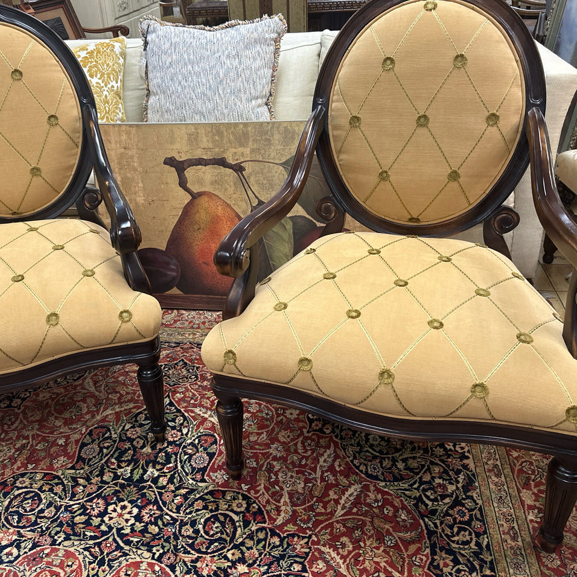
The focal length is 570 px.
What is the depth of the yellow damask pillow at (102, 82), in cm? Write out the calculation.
Edges: (99, 40), (101, 122)
Real size ≈ 30.1 cm
Size in the image = sqrt((101 - 99)^2 + (122 - 40)^2) = 82 px
Depth = focal length * real size / size in the image = 570 * 30.1 / 82 = 209.2 cm
